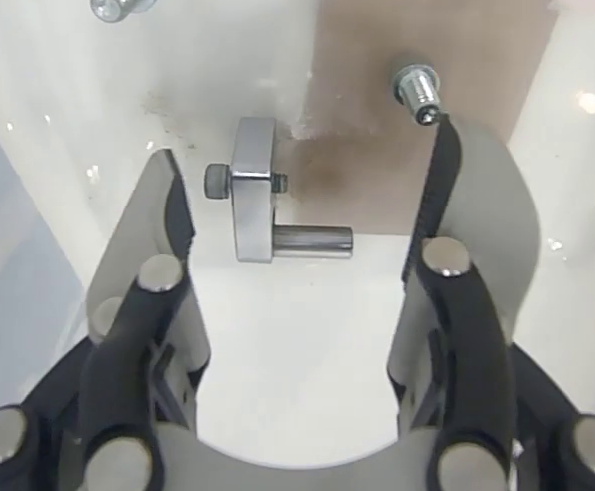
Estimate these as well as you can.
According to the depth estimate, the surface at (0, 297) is 18.3 centimeters from the camera.
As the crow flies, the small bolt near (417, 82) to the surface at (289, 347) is 13.6 centimeters.
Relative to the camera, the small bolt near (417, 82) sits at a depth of 12.0 centimeters.
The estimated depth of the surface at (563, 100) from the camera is 13.4 centimeters.
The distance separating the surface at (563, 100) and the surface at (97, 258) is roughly 15.8 centimeters.
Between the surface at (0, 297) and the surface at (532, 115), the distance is 19.6 centimeters.
